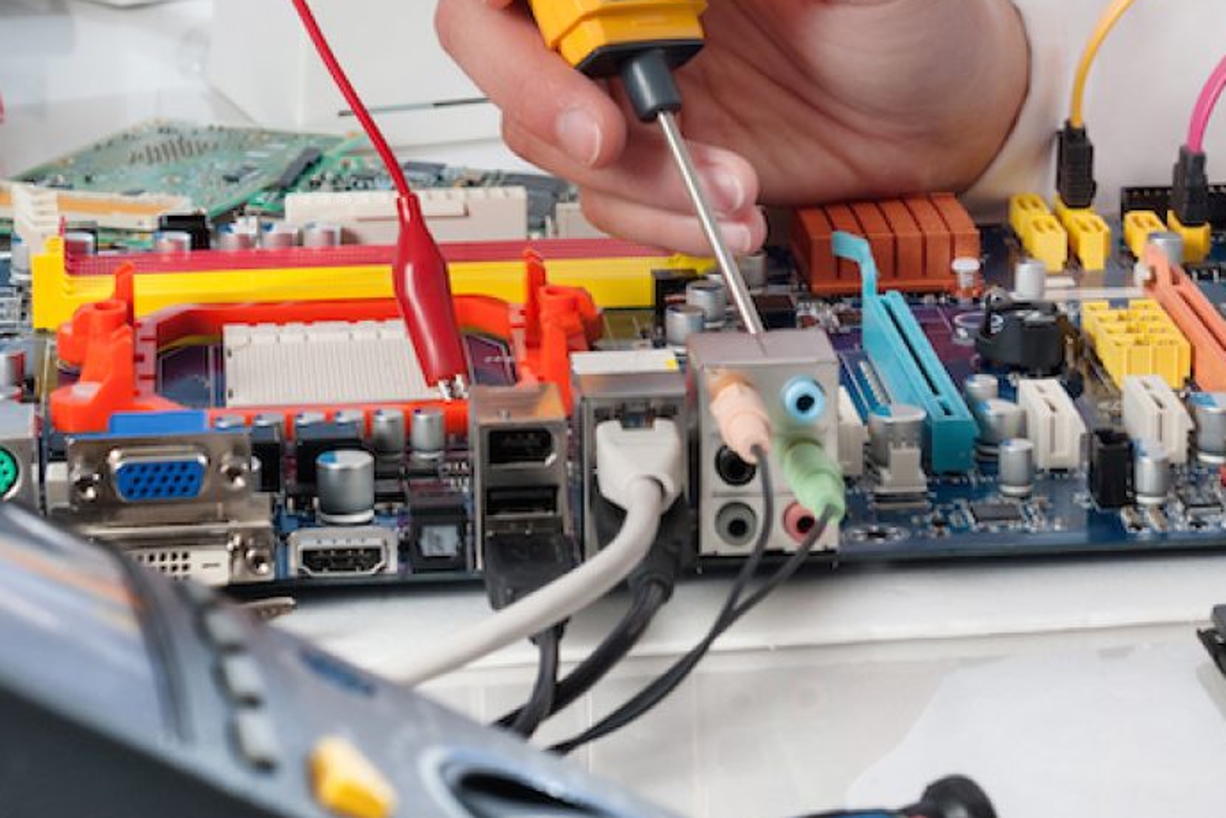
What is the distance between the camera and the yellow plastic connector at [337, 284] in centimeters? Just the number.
74
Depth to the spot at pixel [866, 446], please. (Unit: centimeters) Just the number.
67
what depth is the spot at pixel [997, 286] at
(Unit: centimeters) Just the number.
76
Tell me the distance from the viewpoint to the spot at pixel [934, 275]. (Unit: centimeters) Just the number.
76
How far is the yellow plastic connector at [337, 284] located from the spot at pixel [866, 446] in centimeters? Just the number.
13
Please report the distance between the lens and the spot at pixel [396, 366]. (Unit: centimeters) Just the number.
70
